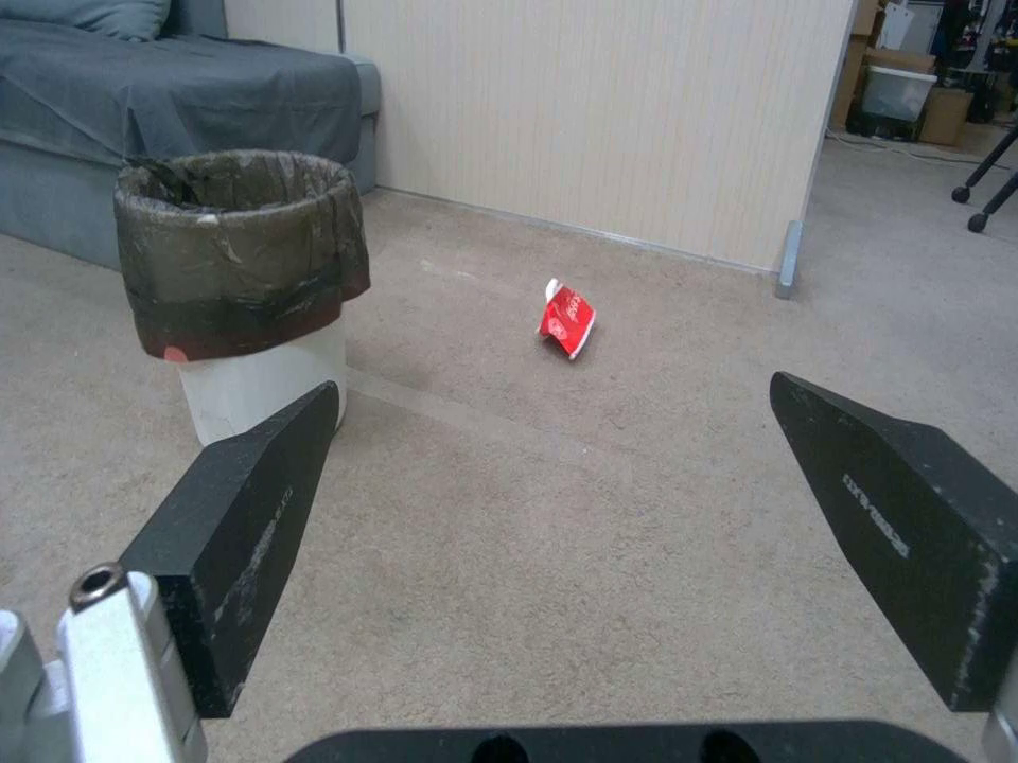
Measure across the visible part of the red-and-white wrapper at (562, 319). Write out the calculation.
True size ≈ 9.1 cm
Endpoints: (551, 335), (579, 295)
Apparent size = √((579 − 551)² + (335 − 295)²) = 49 px
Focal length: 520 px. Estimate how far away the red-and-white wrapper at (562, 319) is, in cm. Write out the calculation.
Distance from the camera = focal length × true size / apparent size = 520 × 9.1 / 49 = 96.6 cm
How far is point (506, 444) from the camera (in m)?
0.718
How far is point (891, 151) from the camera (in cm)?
290.3
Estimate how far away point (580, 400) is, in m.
0.824
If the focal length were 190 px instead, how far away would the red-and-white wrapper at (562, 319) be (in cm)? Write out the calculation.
Distance from the camera = focal length × true size / apparent size = 190 × 9.1 / 49 = 35.3 cm
